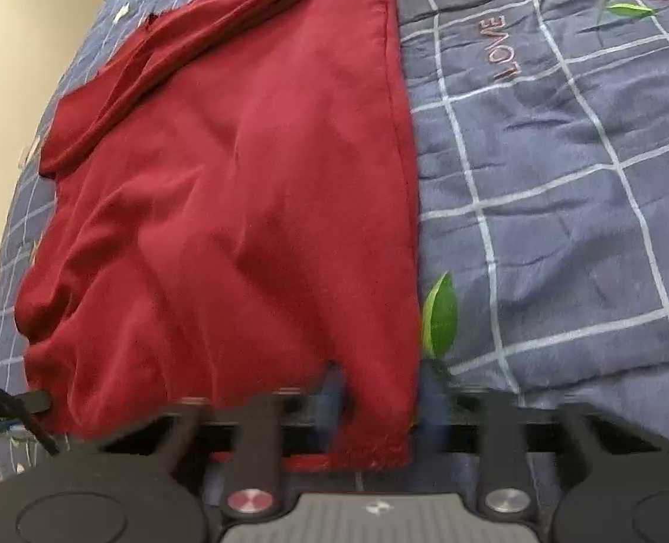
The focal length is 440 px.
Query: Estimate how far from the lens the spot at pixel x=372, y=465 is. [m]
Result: Around 0.151 m.
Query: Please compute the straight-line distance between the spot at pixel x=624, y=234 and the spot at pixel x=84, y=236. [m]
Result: Just about 0.364 m.
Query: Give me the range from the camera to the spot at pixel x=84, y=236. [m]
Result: About 0.318 m.
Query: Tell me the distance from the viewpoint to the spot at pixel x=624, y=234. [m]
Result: Roughly 0.147 m.
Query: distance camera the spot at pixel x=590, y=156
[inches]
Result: I'd estimate 6.5 in.
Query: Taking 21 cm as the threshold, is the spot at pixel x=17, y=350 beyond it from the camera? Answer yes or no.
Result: yes
